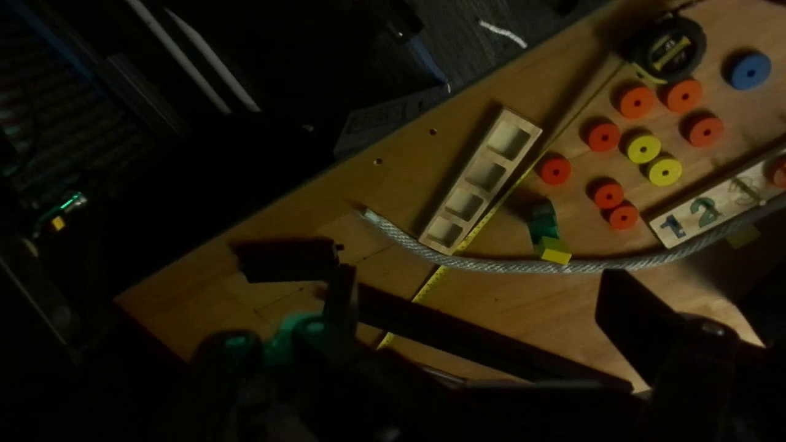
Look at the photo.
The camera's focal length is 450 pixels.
Any idea how wide the four-hollow wooden tray is? A rough figure will do. Use a full sentence.

From the image, the width of the four-hollow wooden tray is estimated at 6 cm.

How far from the counter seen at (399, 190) is the wooden peg board seen at (721, 204)? A rough figure will do. Use a full sentence.

The real-world distance between the wooden peg board and the counter is approximately 40 cm.

Measure the four-hollow wooden tray for me, longest side. A rough figure will do. Use a full sentence.

The span of the four-hollow wooden tray along its longest direction is 22 cm.

